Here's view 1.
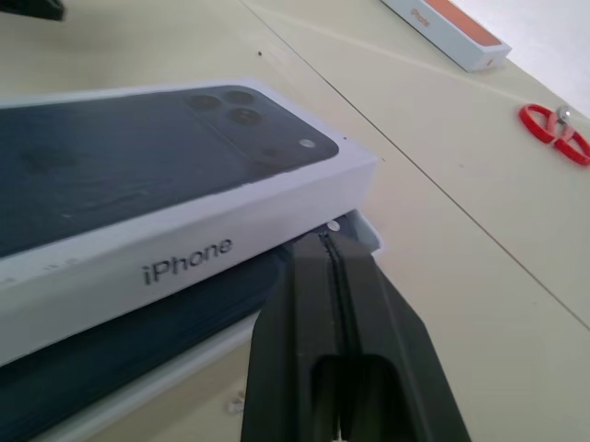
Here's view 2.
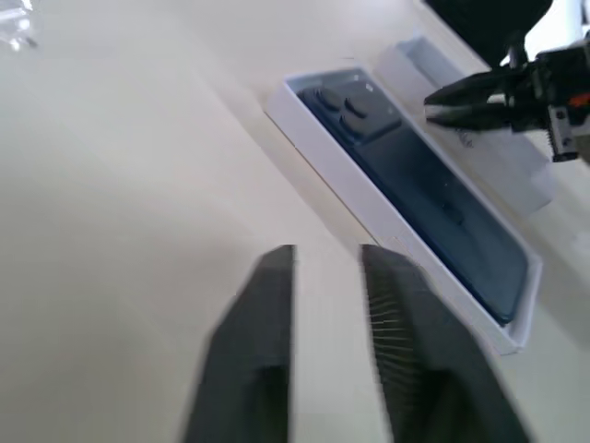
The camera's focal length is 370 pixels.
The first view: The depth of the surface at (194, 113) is 16 centimetres.
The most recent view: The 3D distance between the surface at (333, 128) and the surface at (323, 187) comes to 3 centimetres.
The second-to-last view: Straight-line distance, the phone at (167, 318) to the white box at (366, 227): 12 centimetres.
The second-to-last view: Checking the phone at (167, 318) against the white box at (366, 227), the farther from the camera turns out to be the white box.
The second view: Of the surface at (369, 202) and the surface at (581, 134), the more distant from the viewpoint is the surface at (581, 134).
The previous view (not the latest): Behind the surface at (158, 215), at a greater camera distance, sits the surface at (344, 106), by 18 centimetres.
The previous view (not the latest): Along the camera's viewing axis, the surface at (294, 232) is 15 centimetres out.
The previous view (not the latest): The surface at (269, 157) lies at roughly 15 centimetres from the camera.
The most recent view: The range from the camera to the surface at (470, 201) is 22 centimetres.
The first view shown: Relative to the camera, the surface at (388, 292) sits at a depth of 7 centimetres.
